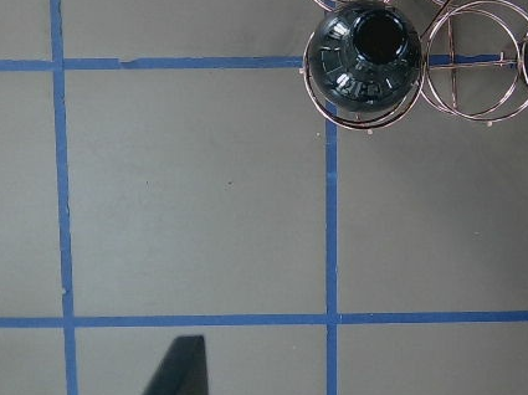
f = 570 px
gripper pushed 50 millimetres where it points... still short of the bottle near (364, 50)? Yes
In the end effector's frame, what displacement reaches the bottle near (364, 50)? Right by 1 millimetre / up by 86 millimetres / forward by 112 millimetres
